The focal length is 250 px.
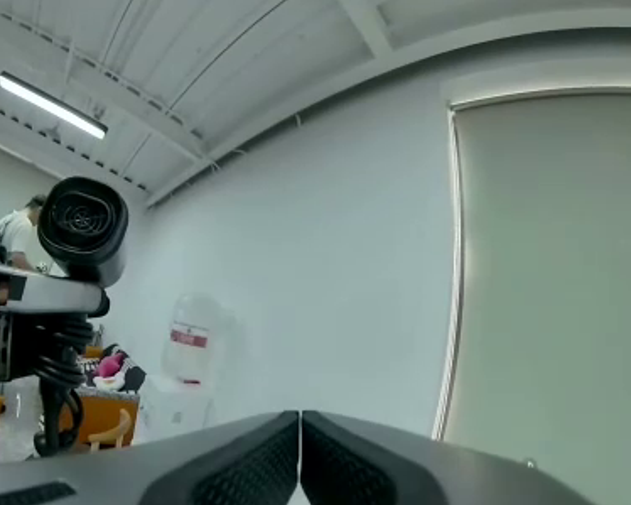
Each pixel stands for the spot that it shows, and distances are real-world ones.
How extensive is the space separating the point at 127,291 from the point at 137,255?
1.801 ft

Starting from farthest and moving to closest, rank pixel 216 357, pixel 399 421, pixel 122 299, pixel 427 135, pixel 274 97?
pixel 122 299, pixel 274 97, pixel 216 357, pixel 427 135, pixel 399 421

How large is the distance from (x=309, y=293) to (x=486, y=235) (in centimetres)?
77.6

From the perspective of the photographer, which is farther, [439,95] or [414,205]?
[439,95]

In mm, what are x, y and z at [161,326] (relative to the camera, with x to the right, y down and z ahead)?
(-1283, 601, 1840)

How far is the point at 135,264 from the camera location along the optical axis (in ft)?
9.986

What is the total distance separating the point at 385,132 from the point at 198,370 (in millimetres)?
1604

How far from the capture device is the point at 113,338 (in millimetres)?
2579

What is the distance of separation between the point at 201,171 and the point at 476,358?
303.6 centimetres

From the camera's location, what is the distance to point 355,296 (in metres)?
0.966

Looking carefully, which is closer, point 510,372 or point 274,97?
point 510,372

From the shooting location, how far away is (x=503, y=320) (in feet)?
2.522

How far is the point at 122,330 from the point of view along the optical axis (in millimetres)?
2467

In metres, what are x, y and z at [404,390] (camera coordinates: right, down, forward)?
(0.284, 0.428, 0.711)

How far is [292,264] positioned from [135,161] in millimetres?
3036

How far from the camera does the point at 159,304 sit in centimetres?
201.8

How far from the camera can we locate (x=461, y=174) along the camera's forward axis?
3.622 feet

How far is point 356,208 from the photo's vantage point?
1.161m

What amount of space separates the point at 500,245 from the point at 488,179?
1.077 feet

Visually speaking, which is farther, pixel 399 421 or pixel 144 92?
pixel 144 92

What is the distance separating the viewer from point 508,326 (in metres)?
0.749

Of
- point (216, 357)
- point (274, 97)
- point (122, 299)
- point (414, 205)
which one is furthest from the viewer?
point (122, 299)

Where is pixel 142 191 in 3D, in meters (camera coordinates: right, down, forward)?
(-2.689, -1.011, 3.485)
